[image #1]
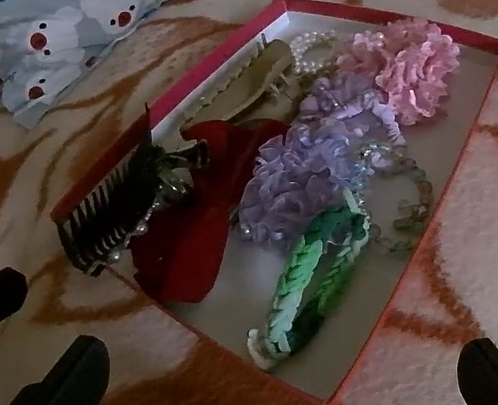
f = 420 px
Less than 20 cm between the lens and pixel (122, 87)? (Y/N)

N.

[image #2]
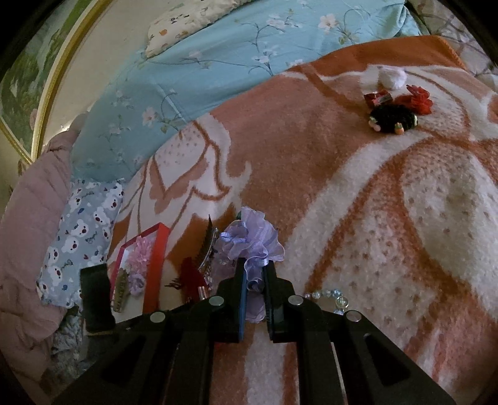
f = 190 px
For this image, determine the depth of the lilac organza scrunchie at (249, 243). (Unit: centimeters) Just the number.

12.4

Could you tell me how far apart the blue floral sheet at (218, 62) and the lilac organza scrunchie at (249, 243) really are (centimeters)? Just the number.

48.4

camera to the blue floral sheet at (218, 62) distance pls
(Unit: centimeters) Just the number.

37.4

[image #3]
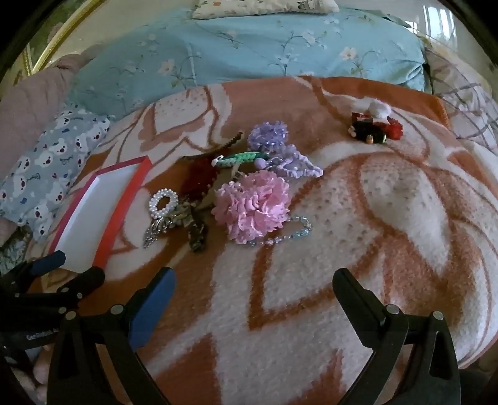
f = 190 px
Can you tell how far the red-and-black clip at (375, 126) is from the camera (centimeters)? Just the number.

27.4

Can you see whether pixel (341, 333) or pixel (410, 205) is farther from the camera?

pixel (410, 205)

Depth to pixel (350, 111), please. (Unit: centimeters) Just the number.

34.8

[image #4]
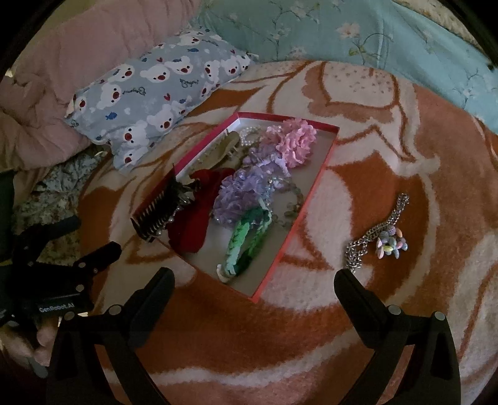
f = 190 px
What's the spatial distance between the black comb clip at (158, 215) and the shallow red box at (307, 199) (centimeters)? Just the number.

17.4

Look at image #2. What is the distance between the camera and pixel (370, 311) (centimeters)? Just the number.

11.5

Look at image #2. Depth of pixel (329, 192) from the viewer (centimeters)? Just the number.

20.8

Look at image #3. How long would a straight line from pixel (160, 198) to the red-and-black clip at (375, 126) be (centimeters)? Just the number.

41.0

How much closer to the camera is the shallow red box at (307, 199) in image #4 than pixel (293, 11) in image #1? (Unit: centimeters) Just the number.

17.2

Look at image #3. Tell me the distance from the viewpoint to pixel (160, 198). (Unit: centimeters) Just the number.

31.2

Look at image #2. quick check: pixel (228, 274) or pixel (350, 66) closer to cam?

pixel (228, 274)

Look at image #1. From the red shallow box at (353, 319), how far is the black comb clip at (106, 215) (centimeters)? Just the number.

14.2

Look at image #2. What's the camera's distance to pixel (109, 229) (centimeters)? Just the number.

57.3

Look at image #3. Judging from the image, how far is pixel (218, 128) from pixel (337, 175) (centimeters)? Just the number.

31.4

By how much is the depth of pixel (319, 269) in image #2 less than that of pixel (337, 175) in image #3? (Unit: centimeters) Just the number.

7.6

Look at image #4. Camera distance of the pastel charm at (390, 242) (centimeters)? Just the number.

18.0

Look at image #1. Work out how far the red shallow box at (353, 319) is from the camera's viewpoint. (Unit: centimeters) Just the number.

19.3

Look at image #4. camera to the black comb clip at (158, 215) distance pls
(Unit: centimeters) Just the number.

21.8

